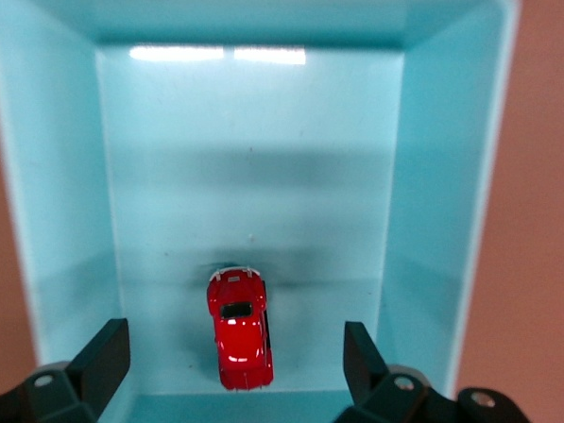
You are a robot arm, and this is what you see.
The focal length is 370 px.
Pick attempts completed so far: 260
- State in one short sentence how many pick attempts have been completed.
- 260 pick attempts have been completed.
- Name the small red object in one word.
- Car
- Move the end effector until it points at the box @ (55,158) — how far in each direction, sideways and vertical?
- 110 millimetres to the left, 77 millimetres up.
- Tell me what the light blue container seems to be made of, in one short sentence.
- It seems to be made of smooth, glossy plastic.
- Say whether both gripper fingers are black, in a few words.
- Yes, both are black.
